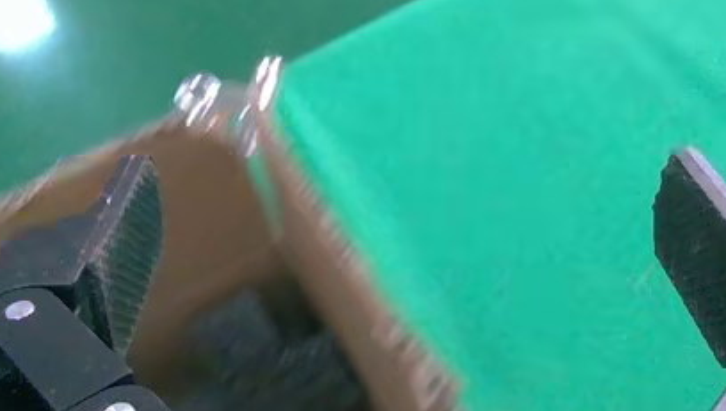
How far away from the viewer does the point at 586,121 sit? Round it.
50 centimeters
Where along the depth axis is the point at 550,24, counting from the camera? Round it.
52 centimeters
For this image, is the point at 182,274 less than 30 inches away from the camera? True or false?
true
